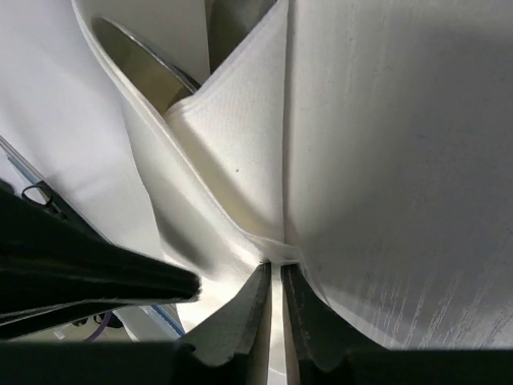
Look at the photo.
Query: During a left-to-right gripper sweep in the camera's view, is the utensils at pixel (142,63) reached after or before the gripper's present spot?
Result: Before.
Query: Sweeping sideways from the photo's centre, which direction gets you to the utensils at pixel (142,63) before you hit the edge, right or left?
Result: Left.
